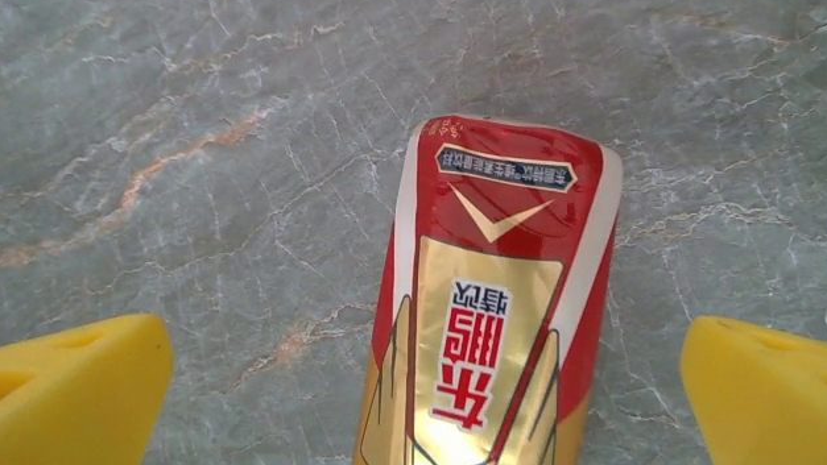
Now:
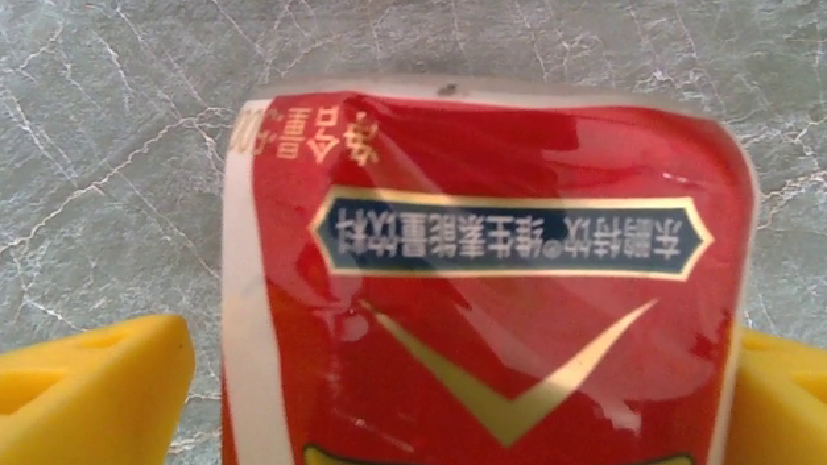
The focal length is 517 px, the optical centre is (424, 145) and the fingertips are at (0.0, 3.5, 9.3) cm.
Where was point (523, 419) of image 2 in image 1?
[497, 232]
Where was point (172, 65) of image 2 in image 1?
[360, 128]
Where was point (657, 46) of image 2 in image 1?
[615, 125]
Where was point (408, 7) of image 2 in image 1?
[478, 102]
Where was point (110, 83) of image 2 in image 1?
[331, 136]
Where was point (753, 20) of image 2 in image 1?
[674, 112]
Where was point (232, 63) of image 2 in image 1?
[389, 128]
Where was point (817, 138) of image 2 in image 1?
[720, 182]
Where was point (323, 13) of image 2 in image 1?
[436, 105]
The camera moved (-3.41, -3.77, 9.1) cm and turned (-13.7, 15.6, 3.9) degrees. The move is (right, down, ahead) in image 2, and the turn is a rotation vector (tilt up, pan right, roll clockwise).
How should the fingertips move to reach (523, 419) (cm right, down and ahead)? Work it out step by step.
Match in image 1: (497, 232)
Lens distortion: small
Without the rotation = (497, 232) rotated by (13.7, -15.6, -3.9) degrees = (356, 107)
Disparity in y = 107 − 419 = -312 px
Pixels from centre = 107 − 145 = -38 px
Depth = (focal length × move down − pixels from centre × move ahead) / disparity = (517 × (-3.77) − (-38) × 9.1) / (-312) = (-1949.09 − (-345.8)) / (-312) = -1603.29 / (-312) = 5.1 cm
Right of the camera = (x − centre x) × depth / focal length = (523 − 424) × 5.1 / 517 = 1.0 cm
Down from the camera = (y − centre y) × depth / focal length = (419 − 145) × 5.1 / 517 = 2.7 cm
Offset = (right, down, depth) − fingertips = (1.0, 2.7, 5.1) − (0.0, 3.5, 9.3) = (1.0, -0.8, -4.2) cm
Would the fingertips close on that exact spot? no
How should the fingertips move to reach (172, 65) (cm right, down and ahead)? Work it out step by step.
Match in image 1: (360, 128)
Lens distortion: small
Without the rotation = (360, 128) rotated by (13.7, -15.6, -3.9) degrees = (196, 4)
Disparity in y = 4 − 65 = -61 px
Pixels from centre = 4 − 145 = -141 px
Depth = (focal length × move down − pixels from centre × move ahead) / disparity = (517 × (-3.77) − (-141) × 9.1) / (-61) = (-1949.09 − (-1283.1)) / (-61) = -665.99 / (-61) = 10.9 cm
Right of the camera = (x − centre x) × depth / focal length = (172 − 424) × 10.9 / 517 = -5.3 cm
Down from the camera = (y − centre y) × depth / focal length = (65 − 145) × 10.9 / 517 = -1.7 cm
Offset = (right, down, depth) − fingertips = (-5.3, -1.7, 10.9) − (0.0, 3.5, 9.3) = (-5.3, -5.2, 1.6) cm
Would the fingertips close on that exact spot? no
